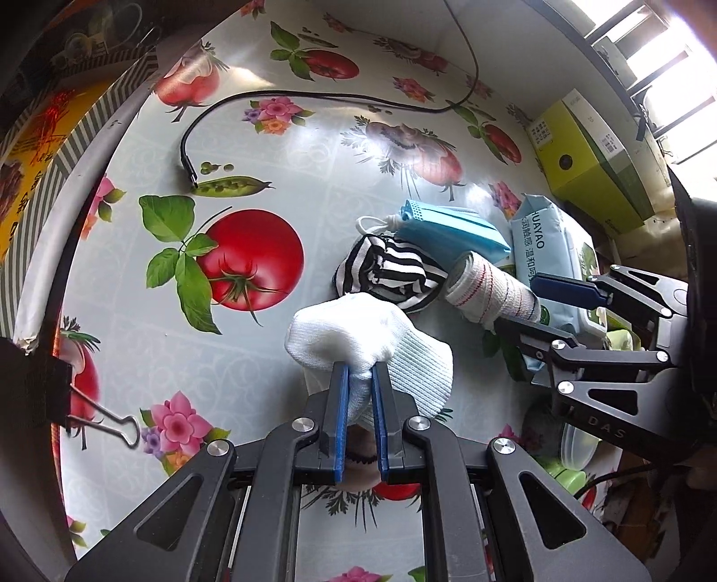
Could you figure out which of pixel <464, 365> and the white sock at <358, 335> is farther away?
Pixel <464, 365>.
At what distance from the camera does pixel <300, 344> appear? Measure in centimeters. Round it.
Approximately 12 centimeters.
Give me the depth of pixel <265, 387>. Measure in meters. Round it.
Approximately 0.15 meters.
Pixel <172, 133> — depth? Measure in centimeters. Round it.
Approximately 15 centimeters.
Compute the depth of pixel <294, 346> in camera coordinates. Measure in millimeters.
Approximately 123 millimeters.
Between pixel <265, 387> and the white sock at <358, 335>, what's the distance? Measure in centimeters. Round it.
Approximately 7 centimeters.
